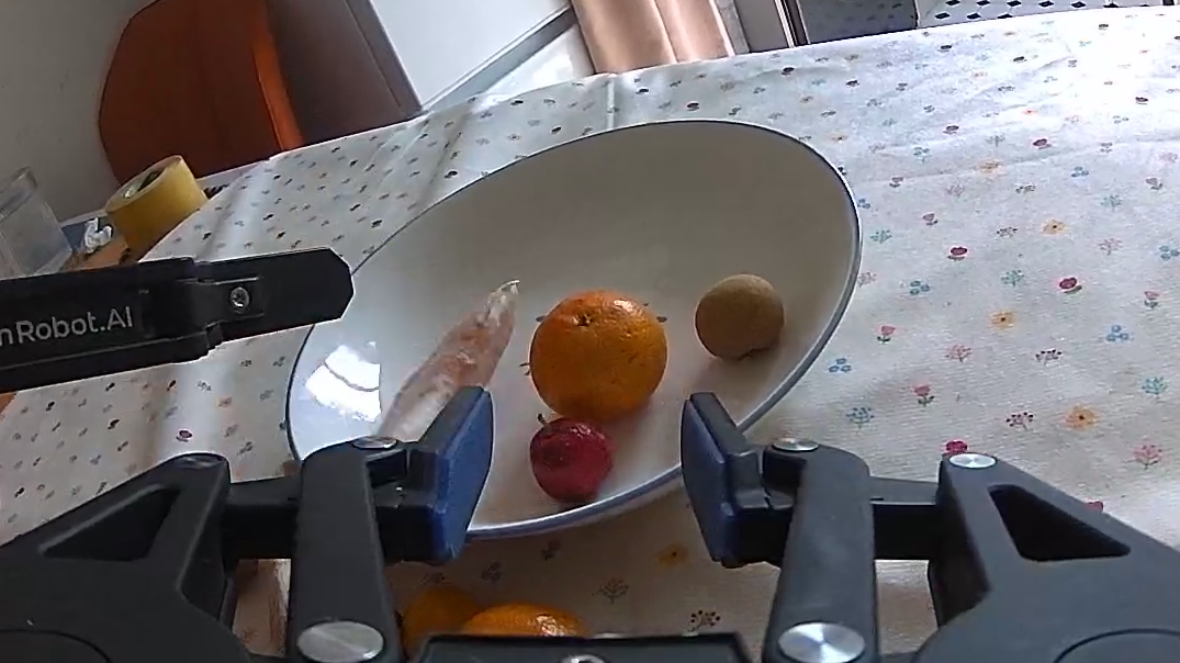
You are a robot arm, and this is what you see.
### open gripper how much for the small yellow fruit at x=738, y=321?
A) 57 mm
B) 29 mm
B

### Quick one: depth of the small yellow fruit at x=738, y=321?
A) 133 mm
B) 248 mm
B

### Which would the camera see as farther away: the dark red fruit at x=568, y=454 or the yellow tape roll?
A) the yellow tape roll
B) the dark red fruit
A

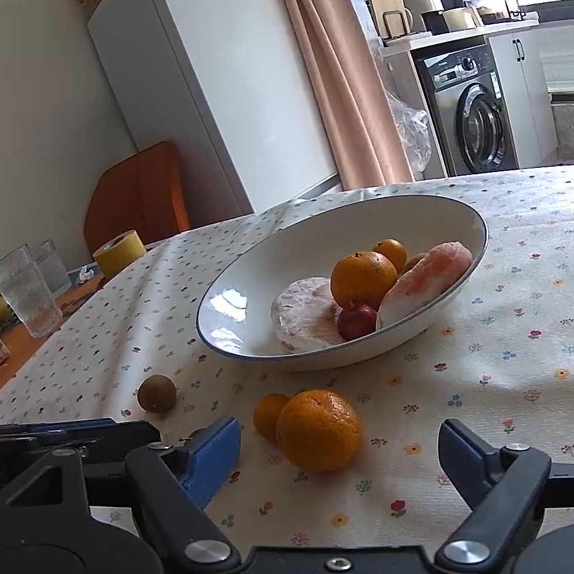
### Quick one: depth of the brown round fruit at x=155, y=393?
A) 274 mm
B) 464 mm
A

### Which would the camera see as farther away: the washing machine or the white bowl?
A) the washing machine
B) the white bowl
A

